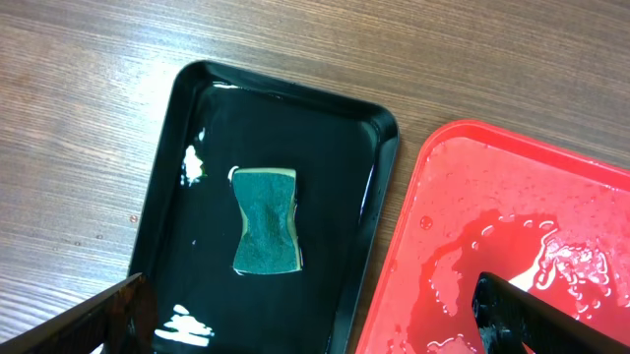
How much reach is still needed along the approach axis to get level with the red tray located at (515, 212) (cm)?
~19.0 centimeters
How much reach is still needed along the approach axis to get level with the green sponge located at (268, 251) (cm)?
~14.4 centimeters
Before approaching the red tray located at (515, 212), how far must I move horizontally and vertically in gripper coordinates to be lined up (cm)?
right: 19.3 centimeters; down: 9.3 centimeters
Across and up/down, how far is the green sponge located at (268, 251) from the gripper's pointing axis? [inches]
left: 1.6 inches; down: 4.0 inches
